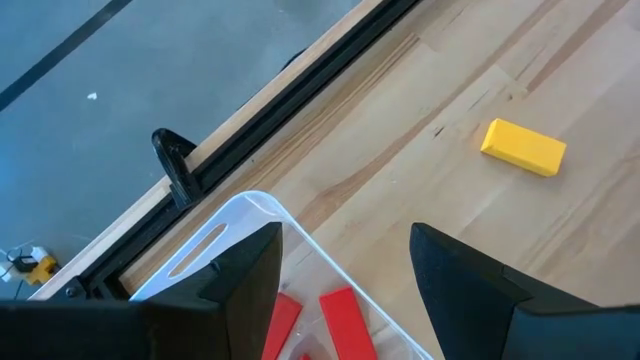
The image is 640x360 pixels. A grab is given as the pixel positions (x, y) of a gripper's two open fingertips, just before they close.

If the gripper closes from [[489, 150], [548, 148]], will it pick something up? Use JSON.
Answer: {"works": false, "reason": "too_narrow"}

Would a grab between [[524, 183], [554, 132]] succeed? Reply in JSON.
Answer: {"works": true}

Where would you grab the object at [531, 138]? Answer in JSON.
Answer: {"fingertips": [[508, 175], [528, 124]]}

